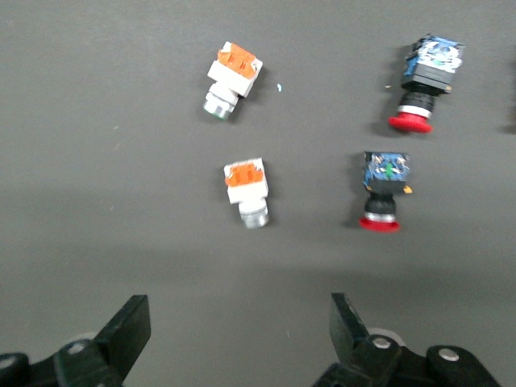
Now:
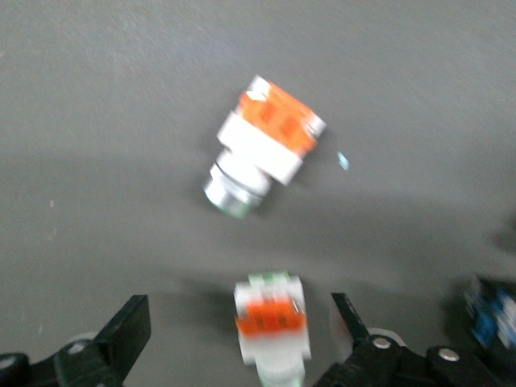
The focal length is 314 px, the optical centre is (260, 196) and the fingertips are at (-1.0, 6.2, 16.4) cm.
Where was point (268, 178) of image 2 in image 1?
[236, 95]
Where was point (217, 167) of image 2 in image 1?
[209, 92]
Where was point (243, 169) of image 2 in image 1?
[223, 91]
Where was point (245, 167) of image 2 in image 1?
[224, 89]
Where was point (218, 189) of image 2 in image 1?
[211, 106]
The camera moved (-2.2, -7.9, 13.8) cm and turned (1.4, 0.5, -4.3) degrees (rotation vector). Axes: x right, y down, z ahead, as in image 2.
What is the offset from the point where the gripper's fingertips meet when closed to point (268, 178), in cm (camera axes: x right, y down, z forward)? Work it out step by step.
Match in image 1: (236, 95)
Lens distortion: small
Without the rotation = (236, 95) rotated by (-1.4, -0.5, 4.3) degrees = (241, 102)
Shift in y = 102 - 178 = -76 px
Pixels from centre = 102 - 196 = -94 px
Depth = (focal length * move down - pixels from centre * move ahead) / shift = (314 * (-7.9) - (-94) * 13.8) / (-76) = (-2480.6 - (-1297.2)) / (-76) = -1183.4 / (-76) = 15.6 cm
Right of the camera = (x - centre x) * depth / focal length = (268 - 260) * 15.6 / 314 = 0.4 cm
Down from the camera = (y - centre y) * depth / focal length = (178 - 196) * 15.6 / 314 = -0.9 cm
Offset = (right, down, depth) - fingertips = (0.4, -0.9, 15.6) - (-1.0, 6.2, 16.4) = (1.4, -7.1, -0.8) cm
Is that point where the fingertips would close? no
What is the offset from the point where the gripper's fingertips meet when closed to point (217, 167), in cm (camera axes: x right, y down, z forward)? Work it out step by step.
Match in image 1: (209, 92)
Lens distortion: small
Without the rotation = (209, 92) rotated by (-1.4, -0.5, 4.3) degrees = (214, 97)
Shift in y = 97 - 167 = -70 px
Pixels from centre = 97 - 196 = -99 px
Depth = (focal length * move down - pixels from centre * move ahead) / shift = (314 * (-7.9) - (-99) * 13.8) / (-70) = (-2480.6 - (-1366.2)) / (-70) = -1114.4 / (-70) = 15.9 cm
Right of the camera = (x - centre x) * depth / focal length = (217 - 260) * 15.9 / 314 = -2.2 cm
Down from the camera = (y - centre y) * depth / focal length = (167 - 196) * 15.9 / 314 = -1.5 cm
Offset = (right, down, depth) - fingertips = (-2.2, -1.5, 15.9) - (-1.0, 6.2, 16.4) = (-1.2, -7.7, -0.5) cm
Is that point where the fingertips would close? no
